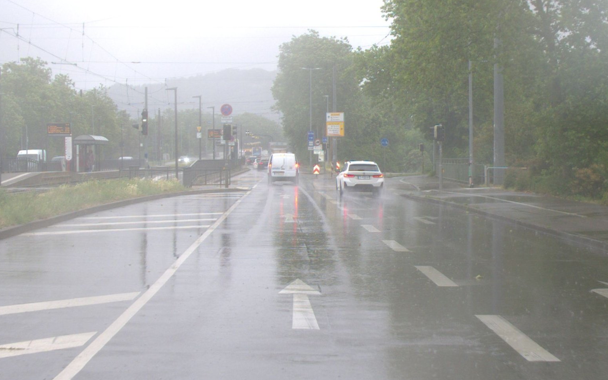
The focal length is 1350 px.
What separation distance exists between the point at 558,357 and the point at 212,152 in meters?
69.1

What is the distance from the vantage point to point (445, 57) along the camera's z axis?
4631 centimetres

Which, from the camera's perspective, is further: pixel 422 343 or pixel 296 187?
pixel 296 187

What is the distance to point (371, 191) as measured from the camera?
54.5 metres

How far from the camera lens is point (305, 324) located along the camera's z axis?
40.2ft

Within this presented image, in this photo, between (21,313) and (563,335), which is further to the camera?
(21,313)

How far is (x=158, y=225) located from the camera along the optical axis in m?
28.1

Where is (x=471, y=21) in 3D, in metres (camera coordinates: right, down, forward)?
(5.69, -5.66, 45.81)

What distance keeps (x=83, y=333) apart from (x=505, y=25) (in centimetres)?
3013

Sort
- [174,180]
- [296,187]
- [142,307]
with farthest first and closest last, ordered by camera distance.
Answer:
[296,187] > [174,180] > [142,307]

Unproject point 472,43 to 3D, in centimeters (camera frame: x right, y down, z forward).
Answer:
(566, -490, 4544)

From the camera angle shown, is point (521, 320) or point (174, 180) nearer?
point (521, 320)

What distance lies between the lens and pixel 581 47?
158ft

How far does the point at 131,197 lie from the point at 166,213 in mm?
7117

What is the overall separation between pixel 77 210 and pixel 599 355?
22462 mm

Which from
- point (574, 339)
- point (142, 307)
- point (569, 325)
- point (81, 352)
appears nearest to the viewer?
point (81, 352)

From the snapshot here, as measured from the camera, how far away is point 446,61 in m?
48.2

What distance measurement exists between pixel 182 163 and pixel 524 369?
1980 inches

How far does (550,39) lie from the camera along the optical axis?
1897 inches

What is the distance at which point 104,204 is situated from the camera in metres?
34.7

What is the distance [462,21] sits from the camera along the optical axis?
4538cm

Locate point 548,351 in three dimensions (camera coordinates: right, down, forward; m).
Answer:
(1.98, 1.30, 10.95)

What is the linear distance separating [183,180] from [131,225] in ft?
81.4
